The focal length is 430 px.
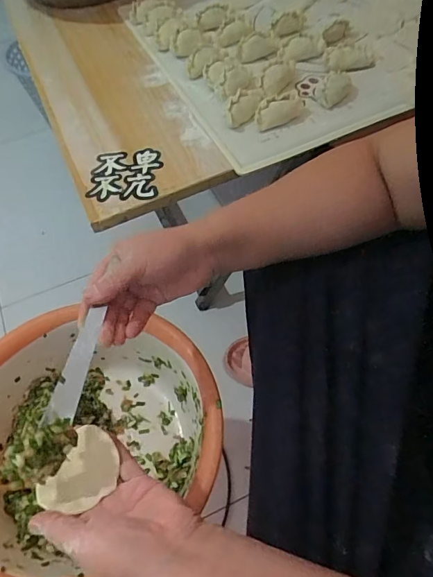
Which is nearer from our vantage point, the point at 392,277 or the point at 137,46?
the point at 392,277

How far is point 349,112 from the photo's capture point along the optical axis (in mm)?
480

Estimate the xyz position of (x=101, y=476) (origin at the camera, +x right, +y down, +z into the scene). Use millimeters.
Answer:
(-92, 151, 341)

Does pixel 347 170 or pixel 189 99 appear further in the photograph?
pixel 189 99

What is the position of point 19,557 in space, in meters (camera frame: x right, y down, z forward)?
(-0.187, 0.257, 0.405)

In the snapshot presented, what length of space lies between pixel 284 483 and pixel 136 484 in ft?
0.388

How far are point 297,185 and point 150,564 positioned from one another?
1.048 ft

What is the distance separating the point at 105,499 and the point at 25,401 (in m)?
0.243

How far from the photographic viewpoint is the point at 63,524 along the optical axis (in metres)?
0.294

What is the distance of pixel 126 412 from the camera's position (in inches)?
21.48

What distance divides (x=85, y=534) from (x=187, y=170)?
0.337 m

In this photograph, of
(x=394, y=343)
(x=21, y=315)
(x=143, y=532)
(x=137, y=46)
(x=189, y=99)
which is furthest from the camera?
(x=21, y=315)

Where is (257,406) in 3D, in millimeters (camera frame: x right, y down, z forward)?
(39, 112, 402)

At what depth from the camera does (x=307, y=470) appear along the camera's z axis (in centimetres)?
34.4

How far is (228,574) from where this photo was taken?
0.869ft

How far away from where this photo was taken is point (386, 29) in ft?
1.841

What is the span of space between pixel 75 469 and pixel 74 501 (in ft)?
0.077

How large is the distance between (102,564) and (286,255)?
0.287 metres

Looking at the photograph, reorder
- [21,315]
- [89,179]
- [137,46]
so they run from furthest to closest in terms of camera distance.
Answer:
[21,315]
[137,46]
[89,179]

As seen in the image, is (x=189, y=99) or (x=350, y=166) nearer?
(x=350, y=166)

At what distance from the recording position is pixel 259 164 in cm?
44.4

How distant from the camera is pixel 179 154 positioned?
46.5 cm

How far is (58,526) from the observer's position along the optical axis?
11.60 inches
